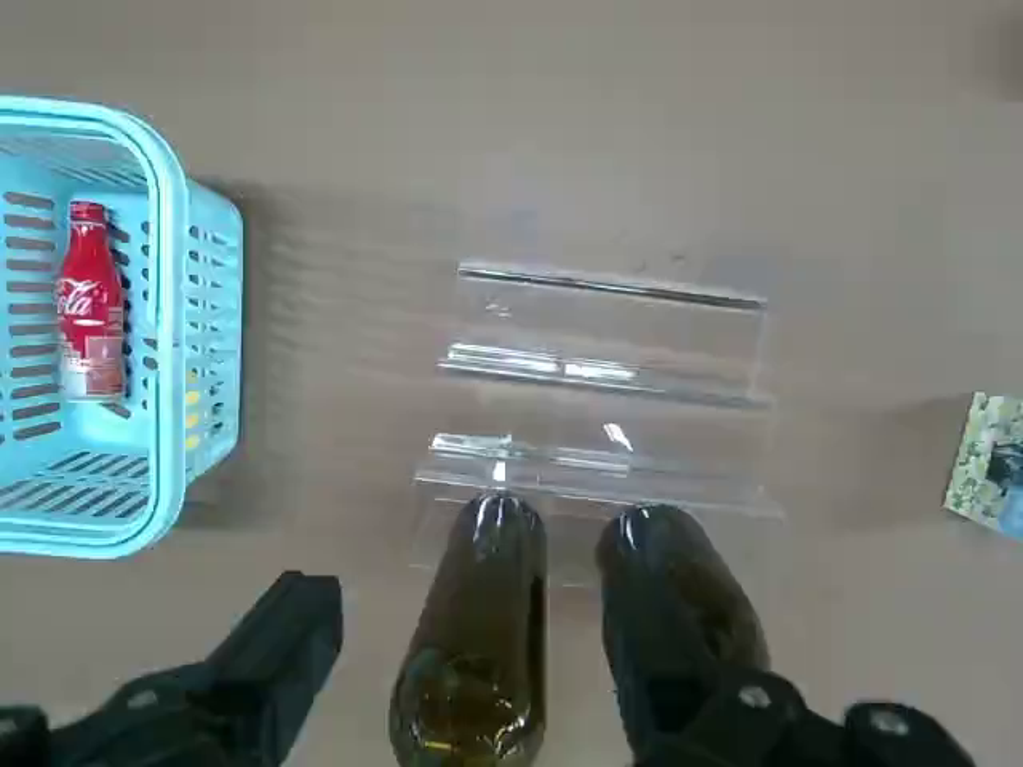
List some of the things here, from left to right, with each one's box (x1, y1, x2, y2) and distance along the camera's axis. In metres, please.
light blue plastic basket: [0, 97, 243, 558]; 0.551 m
red Coca-Cola bottle: [56, 201, 125, 403]; 0.563 m
brown glass bottle: [388, 494, 545, 767]; 0.267 m
clear plastic stand: [414, 262, 783, 583]; 0.609 m
floral patterned box: [945, 393, 1023, 538]; 0.573 m

